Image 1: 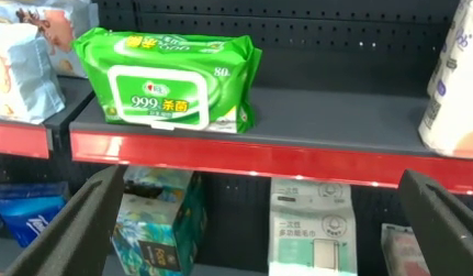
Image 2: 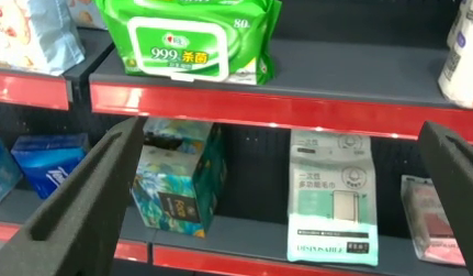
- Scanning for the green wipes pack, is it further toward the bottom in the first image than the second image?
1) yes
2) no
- 1
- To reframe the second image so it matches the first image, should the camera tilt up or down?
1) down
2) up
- 2
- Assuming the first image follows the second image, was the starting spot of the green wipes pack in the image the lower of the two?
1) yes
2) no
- 2
